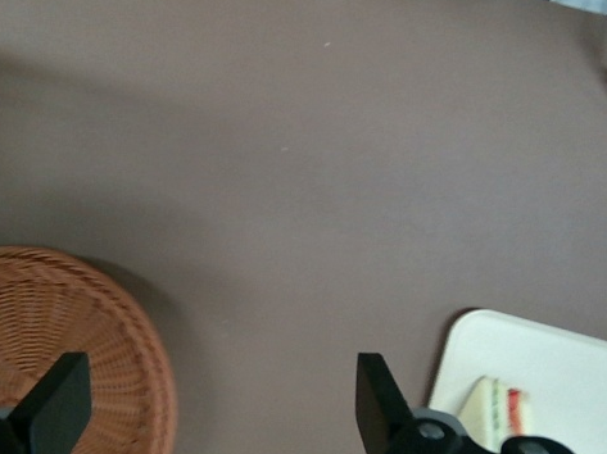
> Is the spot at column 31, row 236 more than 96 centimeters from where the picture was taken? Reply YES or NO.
NO.
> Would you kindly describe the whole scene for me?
A plain greyish-brown surface fills most of the view, with a round brown wicker basket at the lower left and a white tray-like item at the lower right. What looks like a small toy sandwich rests on the white item. Two black gripper fingers reach in from the bottom edge.
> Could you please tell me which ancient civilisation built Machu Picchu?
Machu Picchu was built by the Inca civilisation in the fifteenth century.
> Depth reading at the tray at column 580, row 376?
53.0 centimeters.
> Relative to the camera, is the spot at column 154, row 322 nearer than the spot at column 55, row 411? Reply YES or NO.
NO.
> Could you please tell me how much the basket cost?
Sorry, the photo can't show that.
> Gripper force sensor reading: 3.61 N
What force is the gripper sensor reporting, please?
3.61 N
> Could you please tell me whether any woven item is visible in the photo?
Yes, there is a woven item in view.
